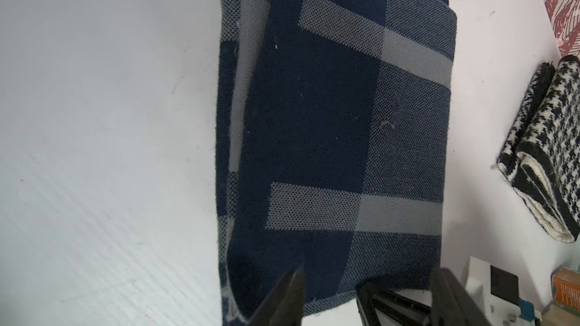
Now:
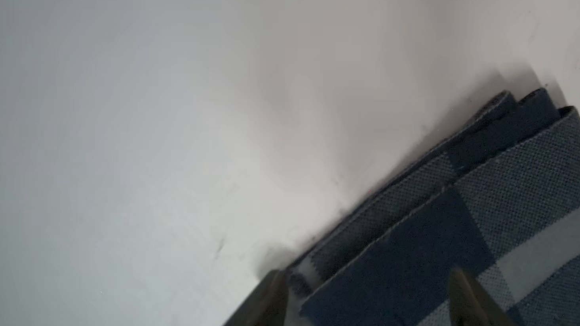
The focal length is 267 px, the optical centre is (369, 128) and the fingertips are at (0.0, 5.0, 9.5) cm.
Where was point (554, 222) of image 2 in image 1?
[421, 44]
